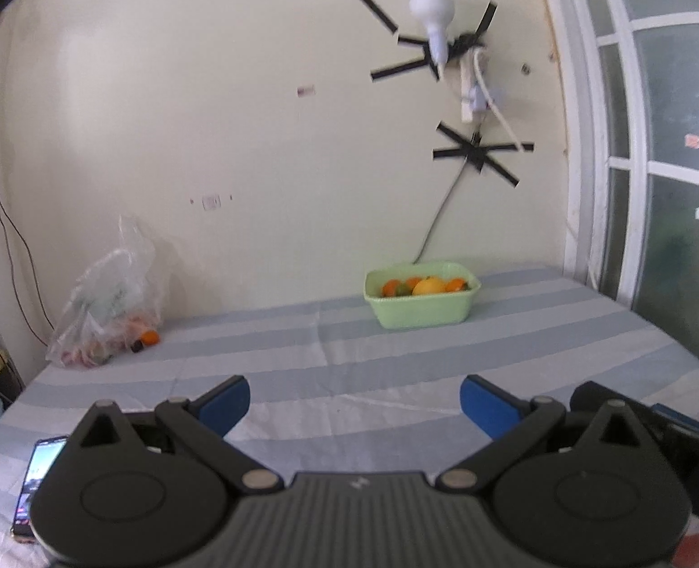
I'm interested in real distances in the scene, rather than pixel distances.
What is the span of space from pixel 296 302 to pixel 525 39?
29.29 inches

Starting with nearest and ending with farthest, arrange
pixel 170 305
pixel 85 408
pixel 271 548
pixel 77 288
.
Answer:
pixel 271 548, pixel 85 408, pixel 77 288, pixel 170 305

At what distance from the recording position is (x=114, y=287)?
50.2cm

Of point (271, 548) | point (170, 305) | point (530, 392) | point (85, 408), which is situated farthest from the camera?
point (170, 305)

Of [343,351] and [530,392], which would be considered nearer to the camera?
[530,392]

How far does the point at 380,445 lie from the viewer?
11.00 inches

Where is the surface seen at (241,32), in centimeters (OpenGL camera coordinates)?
(-19.9, 45.7, -45.8)

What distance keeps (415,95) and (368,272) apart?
339mm

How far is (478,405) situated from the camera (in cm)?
11.8

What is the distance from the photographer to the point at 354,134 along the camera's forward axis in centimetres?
55.3

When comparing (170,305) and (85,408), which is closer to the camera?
(85,408)

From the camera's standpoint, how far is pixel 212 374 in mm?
418

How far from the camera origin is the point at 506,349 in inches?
15.30

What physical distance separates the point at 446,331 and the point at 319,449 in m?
0.25

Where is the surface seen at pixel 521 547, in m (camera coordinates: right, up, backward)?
(0.027, -0.041, -0.036)

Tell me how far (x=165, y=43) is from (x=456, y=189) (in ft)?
2.10

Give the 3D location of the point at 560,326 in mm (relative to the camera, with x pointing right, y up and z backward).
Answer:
(301, -58, -410)

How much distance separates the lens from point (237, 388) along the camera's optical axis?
122 millimetres

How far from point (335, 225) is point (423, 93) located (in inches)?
11.76

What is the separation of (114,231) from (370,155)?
523mm

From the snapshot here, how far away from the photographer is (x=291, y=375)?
1.315ft

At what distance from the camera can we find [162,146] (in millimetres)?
515

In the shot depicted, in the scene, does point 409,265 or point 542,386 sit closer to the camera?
point 542,386
